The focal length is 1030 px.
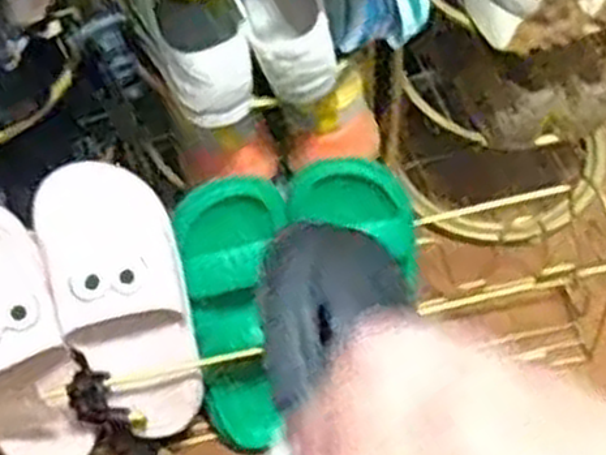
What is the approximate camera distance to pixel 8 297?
2.754 ft

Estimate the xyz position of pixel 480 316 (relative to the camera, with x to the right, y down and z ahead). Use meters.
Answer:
(0.184, 0.092, 1.066)

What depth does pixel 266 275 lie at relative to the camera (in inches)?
18.12

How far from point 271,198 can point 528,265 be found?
341 mm

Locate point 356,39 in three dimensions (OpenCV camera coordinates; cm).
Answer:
(4.5, -15.7, 86.2)

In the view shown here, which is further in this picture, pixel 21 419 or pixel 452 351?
pixel 21 419

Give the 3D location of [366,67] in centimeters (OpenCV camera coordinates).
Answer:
(6.6, -16.5, 105.7)

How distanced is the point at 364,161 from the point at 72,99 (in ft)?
0.930

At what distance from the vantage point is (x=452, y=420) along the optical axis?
0.365 meters

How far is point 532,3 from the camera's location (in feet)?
2.673

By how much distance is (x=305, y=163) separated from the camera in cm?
95.6

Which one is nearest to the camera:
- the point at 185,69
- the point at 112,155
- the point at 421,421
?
the point at 421,421

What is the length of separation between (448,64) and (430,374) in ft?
2.176

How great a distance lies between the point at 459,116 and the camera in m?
1.017

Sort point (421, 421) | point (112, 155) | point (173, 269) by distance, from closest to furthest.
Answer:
point (421, 421) < point (173, 269) < point (112, 155)

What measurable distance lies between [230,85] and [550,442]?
51.0 cm

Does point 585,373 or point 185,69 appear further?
point 585,373

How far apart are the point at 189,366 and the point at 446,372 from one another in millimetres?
556

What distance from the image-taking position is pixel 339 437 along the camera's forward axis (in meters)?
0.376

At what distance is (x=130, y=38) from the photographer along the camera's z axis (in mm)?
843

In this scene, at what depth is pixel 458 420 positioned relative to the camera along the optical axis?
36.6 centimetres

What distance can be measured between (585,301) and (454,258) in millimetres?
142

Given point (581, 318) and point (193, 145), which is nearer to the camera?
point (193, 145)
